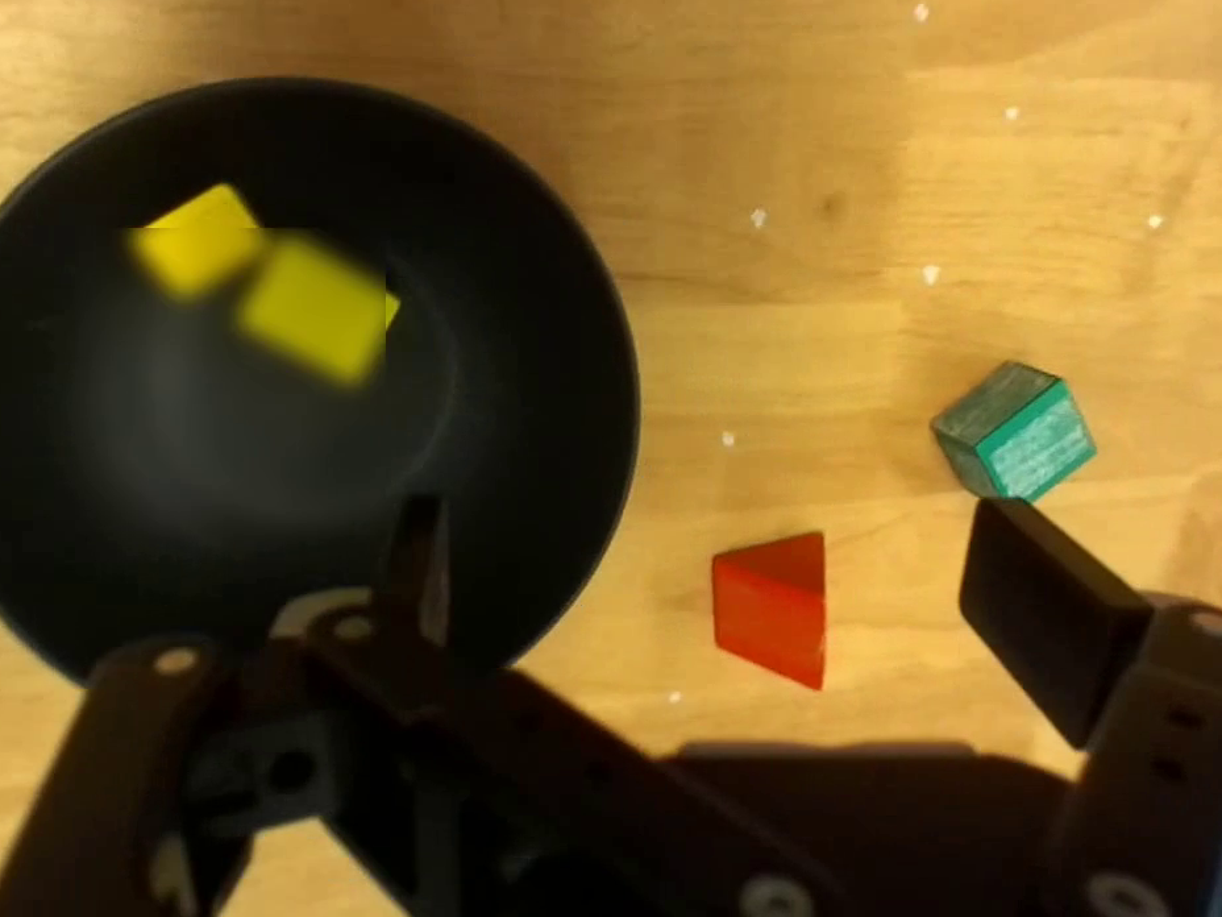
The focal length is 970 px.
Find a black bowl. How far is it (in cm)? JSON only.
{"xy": [173, 484], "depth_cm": 29.0}
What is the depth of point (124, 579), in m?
0.267
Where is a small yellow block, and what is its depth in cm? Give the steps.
Pixel: (196, 244)
Opposite edges: (150, 272), (251, 215)
Apparent size = sqrt((251 - 150)^2 + (272 - 215)^2) = 116 px
Physical size: about 3.2 cm
Depth = focal length * physical size / apparent size = 970 * 3.2 / 116 = 26.8 cm
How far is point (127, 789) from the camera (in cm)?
8.7
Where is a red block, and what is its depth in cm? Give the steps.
Pixel: (769, 576)
Opposite edges: (769, 544), (769, 668)
Apparent size = 668 - 544 = 124 px
Physical size: about 4.6 cm
Depth = focal length * physical size / apparent size = 970 * 4.6 / 124 = 36.0 cm
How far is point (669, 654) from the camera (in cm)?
37.3
